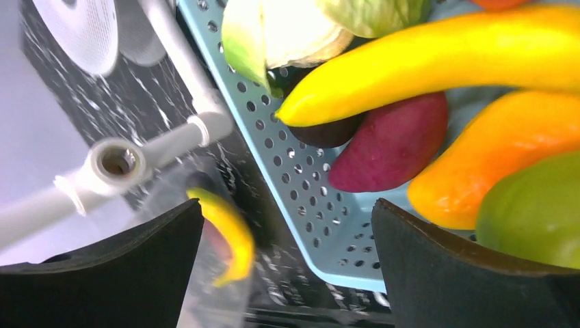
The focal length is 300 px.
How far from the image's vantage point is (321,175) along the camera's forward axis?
250 mm

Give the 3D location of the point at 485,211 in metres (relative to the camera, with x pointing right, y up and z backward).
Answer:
(0.086, -0.020, -0.130)

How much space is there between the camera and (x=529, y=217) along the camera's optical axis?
0.108m

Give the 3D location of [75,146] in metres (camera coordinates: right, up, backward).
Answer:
(-0.521, 0.050, -0.712)

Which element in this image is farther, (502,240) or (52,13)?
(52,13)

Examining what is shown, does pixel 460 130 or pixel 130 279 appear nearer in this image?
pixel 130 279

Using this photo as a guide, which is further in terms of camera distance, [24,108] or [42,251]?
[24,108]

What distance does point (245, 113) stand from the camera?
0.211m

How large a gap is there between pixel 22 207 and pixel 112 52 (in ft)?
0.598

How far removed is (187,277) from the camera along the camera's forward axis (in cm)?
12.6

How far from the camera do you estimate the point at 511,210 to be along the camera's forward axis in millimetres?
115

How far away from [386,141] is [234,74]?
0.113 m

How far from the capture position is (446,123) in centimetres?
18.4

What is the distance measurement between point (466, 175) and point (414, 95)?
0.180ft

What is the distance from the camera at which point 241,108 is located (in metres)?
0.209

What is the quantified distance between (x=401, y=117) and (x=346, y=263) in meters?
0.117

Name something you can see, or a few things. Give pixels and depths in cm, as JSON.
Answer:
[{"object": "green apple", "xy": [534, 212], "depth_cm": 10.7}, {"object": "pale cabbage", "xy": [287, 31], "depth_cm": 15.8}, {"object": "yellow banana", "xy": [424, 57], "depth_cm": 14.0}, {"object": "maroon sweet potato", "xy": [392, 146], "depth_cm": 18.5}]

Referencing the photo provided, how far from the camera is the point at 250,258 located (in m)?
0.416
